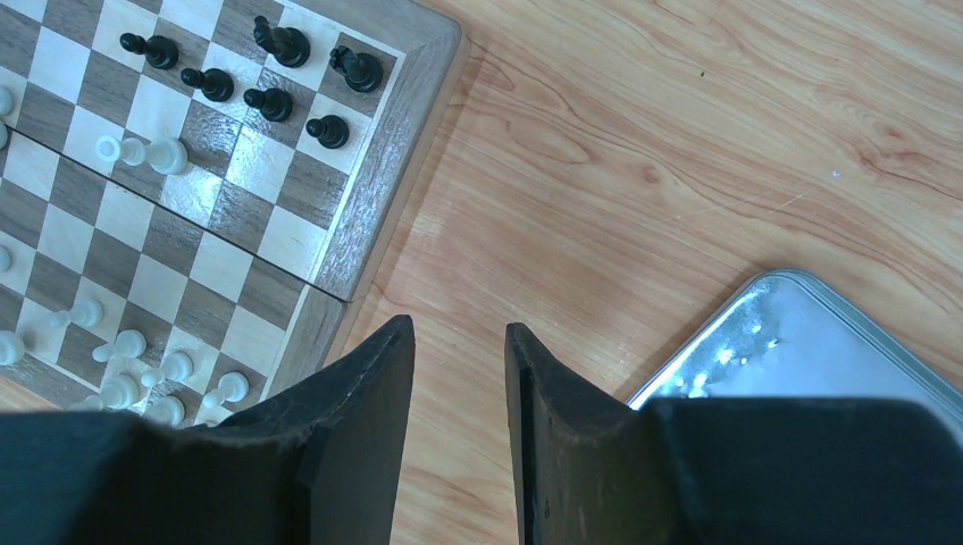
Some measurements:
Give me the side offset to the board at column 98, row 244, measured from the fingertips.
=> 202 mm to the left
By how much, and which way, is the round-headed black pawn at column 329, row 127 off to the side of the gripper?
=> 63 mm to the left
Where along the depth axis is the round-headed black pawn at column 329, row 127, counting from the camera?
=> ~227 mm
